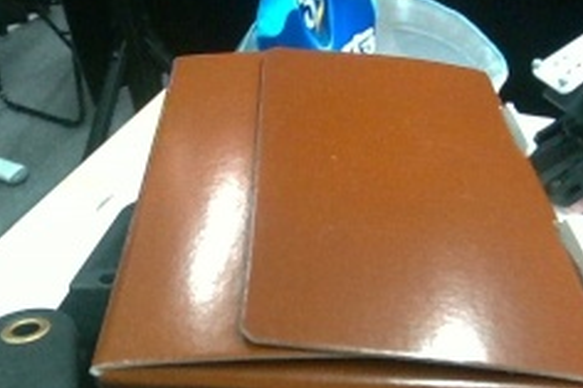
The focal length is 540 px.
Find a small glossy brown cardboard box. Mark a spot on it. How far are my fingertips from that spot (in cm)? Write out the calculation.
Where the fingertips would meet: at (305, 253), depth ≈ 11.4 cm
Small glossy brown cardboard box: at (361, 359), depth ≈ 6.2 cm
Forward = object depth − fingertip depth = 6.2 − 11.4 = -5.2 cm
Right of the fingertips ≈ 0.2 cm
Down from the fingertips ≈ 0.9 cm
Distance = √(forward² + right² + down²) = √((-5.2)² + 0.2² + 0.9²) = 5.3 cm
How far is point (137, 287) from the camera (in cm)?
6.9
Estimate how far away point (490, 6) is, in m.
0.997
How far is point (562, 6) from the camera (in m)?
0.957
